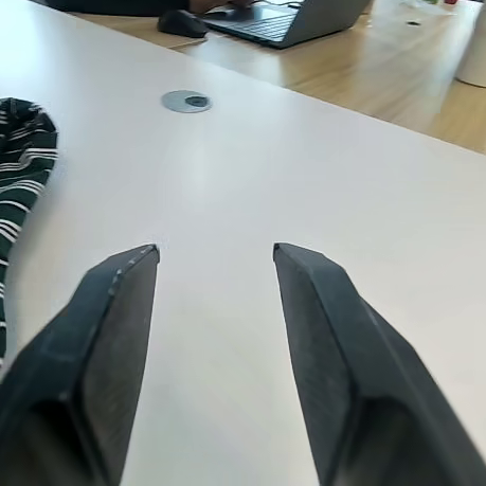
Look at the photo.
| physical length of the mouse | 91 mm |
